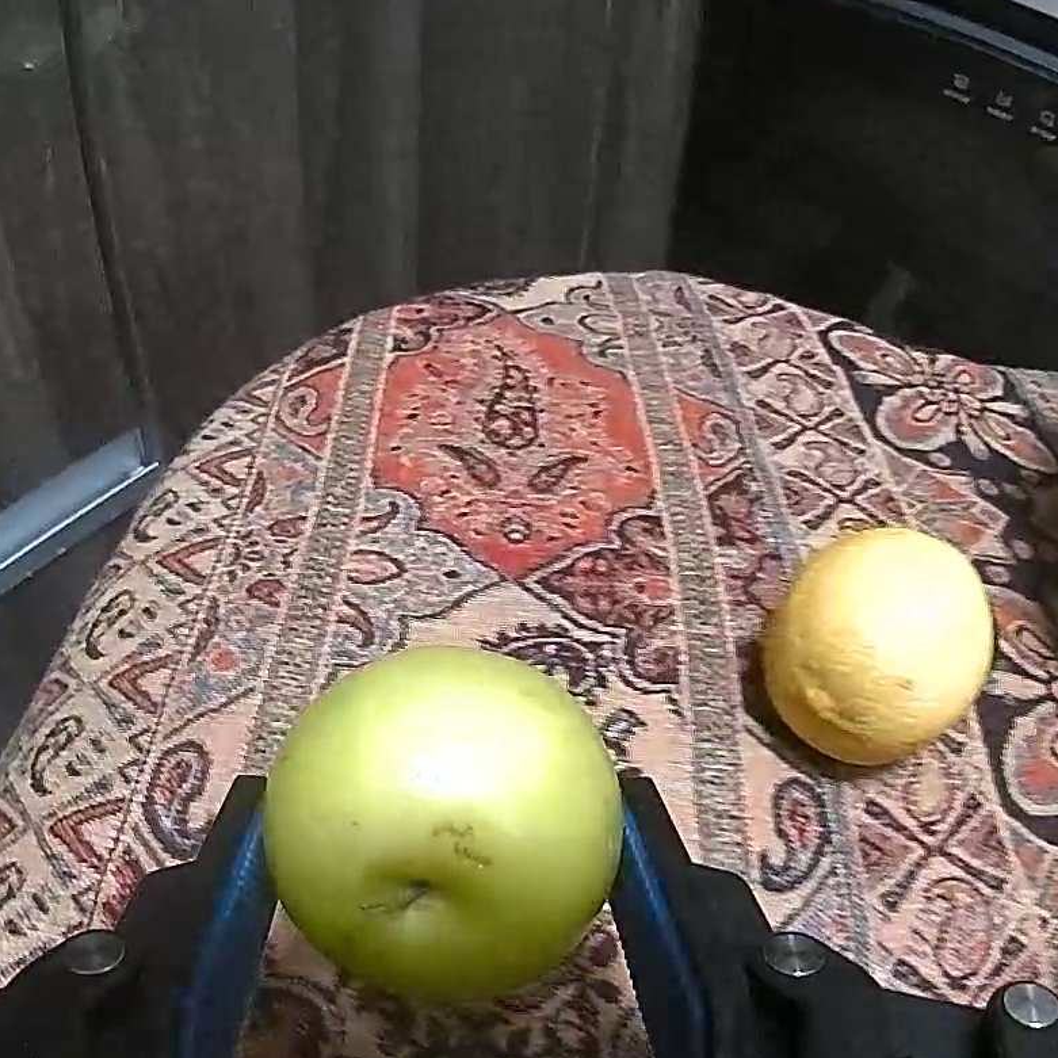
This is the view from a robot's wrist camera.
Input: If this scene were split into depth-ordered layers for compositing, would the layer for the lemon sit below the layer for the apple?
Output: Yes.
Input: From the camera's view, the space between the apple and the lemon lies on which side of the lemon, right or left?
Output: Left.
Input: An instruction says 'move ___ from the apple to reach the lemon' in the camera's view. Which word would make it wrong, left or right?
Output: Left.
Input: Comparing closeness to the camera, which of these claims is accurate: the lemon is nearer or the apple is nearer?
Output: The apple is nearer.
